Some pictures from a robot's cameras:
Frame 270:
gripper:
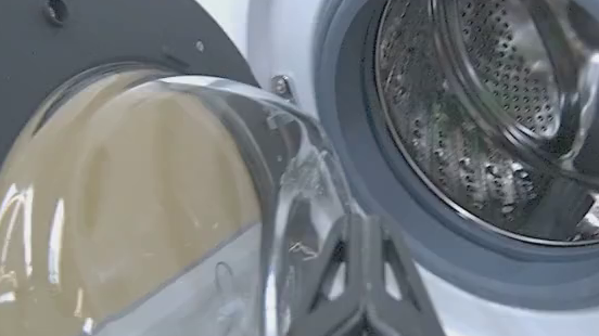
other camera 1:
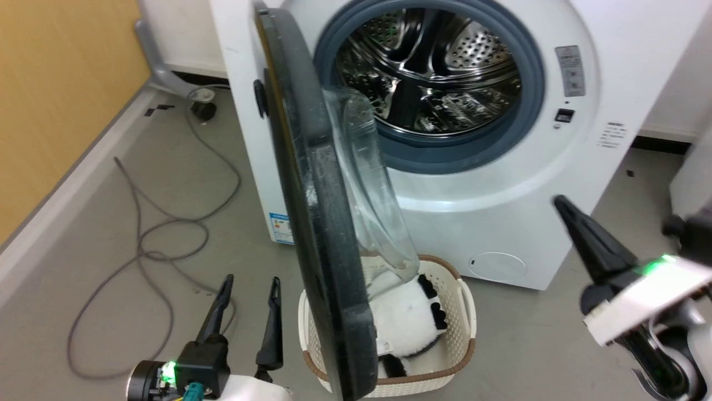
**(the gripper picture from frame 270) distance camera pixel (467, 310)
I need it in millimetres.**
532

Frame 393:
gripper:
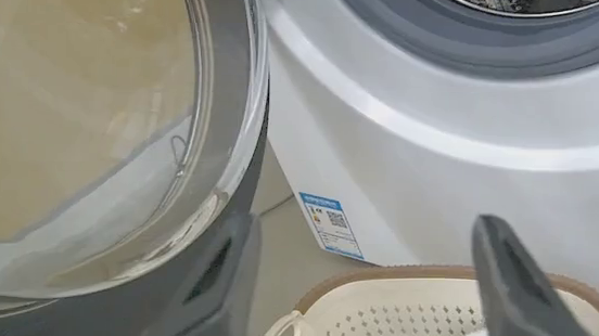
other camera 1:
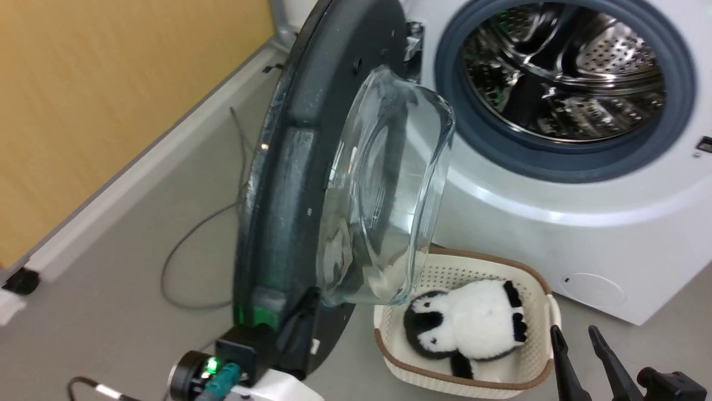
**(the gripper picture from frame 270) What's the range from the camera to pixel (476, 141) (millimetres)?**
459

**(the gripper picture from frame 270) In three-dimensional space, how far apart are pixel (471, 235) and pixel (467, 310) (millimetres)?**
86

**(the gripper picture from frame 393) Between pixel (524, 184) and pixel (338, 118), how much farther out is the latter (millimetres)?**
103

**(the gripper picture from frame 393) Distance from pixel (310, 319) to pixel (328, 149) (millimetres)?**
189

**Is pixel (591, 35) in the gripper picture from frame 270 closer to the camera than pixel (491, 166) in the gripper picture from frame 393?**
yes

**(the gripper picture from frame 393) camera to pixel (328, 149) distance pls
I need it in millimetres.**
598

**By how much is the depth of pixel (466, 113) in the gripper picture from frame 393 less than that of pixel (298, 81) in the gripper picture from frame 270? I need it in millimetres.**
75

